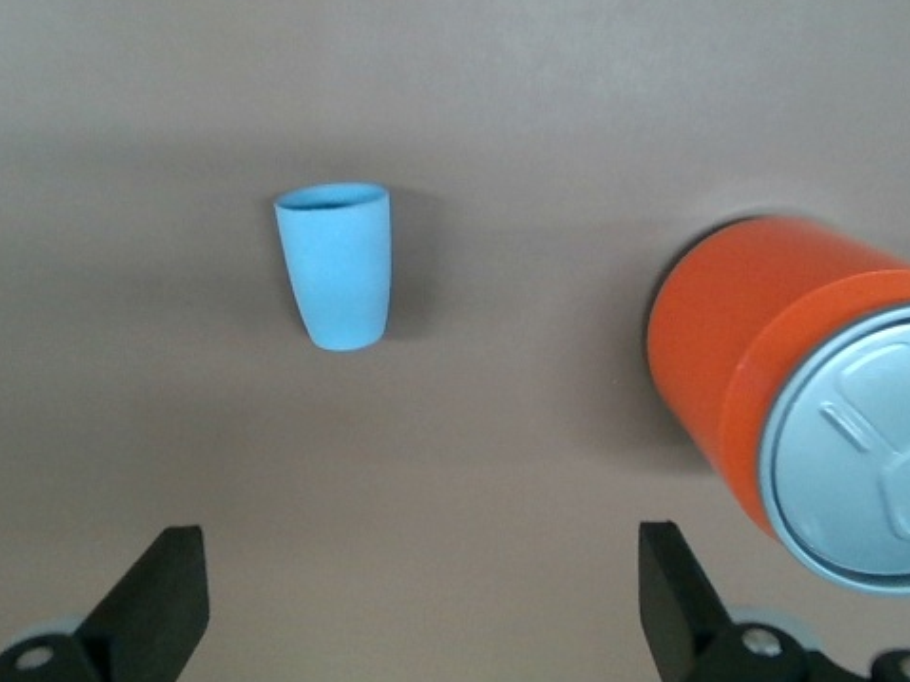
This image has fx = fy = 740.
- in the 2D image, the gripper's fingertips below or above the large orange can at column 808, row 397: below
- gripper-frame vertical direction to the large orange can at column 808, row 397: down
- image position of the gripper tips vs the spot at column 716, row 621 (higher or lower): higher
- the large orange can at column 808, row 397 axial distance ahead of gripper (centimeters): 20
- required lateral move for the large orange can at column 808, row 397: right
